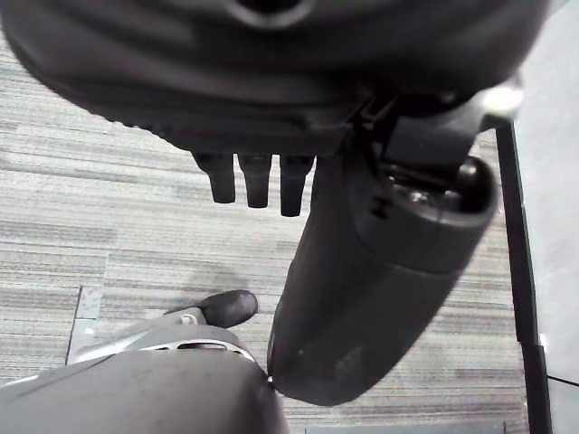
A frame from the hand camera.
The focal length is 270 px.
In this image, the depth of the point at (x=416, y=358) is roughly 659 mm.
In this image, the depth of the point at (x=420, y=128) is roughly 55 mm.
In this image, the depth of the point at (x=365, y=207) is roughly 66 mm.
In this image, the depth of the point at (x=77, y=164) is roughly 599 mm.
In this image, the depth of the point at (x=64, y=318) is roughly 536 mm.
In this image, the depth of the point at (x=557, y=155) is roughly 696 mm.
